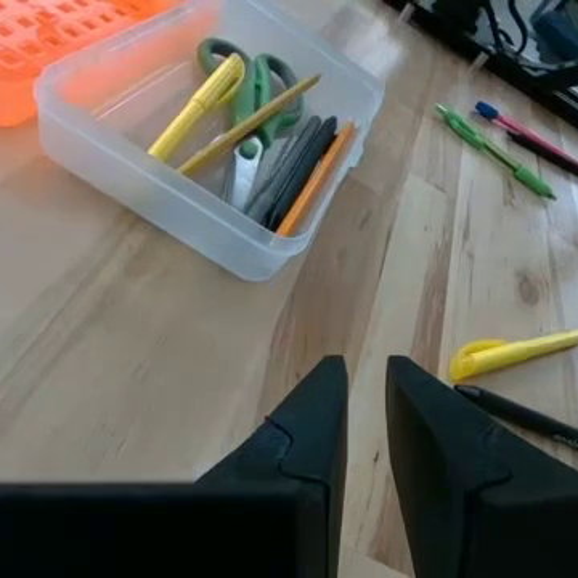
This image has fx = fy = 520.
Held up as a printed transparency and seen from its reverse side, which side of the green-handled scissors near <251, 97> would the black pen near <511, 411> be on, right or left?
Answer: left
Viewing this image upside down (turned, not mirrored), which side of the black pen near <511, 411> is the green-handled scissors near <251, 97> on, left or right?
Answer: right
Should the operator aim the camera further left or right to push the box near <116, 90> out of the frame sooner?
Answer: right
Hit the box near <116, 90> sideways toward the farthest side edge of the frame. Which way is that, left or right?
Answer: right
Hand placement for shoving the yellow marker near <484, 355> toward the gripper: left or right side of it, from the camera's view?
Answer: right
